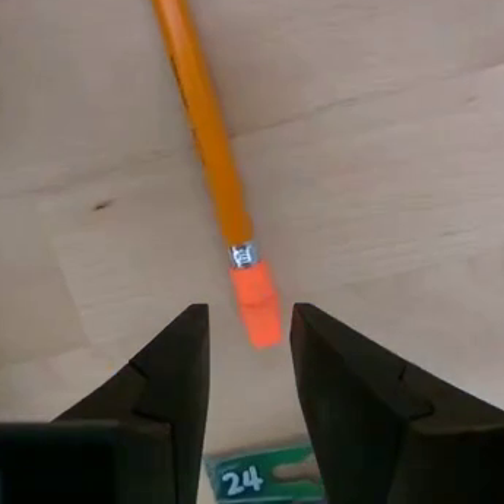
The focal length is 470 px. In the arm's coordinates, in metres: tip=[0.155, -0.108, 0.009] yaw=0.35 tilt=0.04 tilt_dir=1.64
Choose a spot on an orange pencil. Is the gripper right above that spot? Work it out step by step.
Orange pencil: at (254, 292)
Spot straight below the gripper: (240, 296)
Error right in the image ≈ 0.004 m
Error up in the image ≈ 0.001 m
Image right, in the arm's axes = (cos(yaw), sin(yaw)) = (cos(0.35), sin(0.35)) = (0.939, 0.343)
Image up, in the arm's axes = (-sin(yaw), cos(yaw)) = (-0.343, 0.939)
Move = error right * image right + error up * image up = 0.004 * (0.939, 0.343) + 0.001 * (-0.343, 0.939) = (0.003, 0.002) m
New position = tip + move = (0.155, -0.108) + (0.003, 0.002) = (0.158, -0.106) m
Distance to move = sqrt(0.003^2 + 0.002^2) = 0.004 m
Lined up (within 0.02 m)? 0.004 < 0.02, so yes
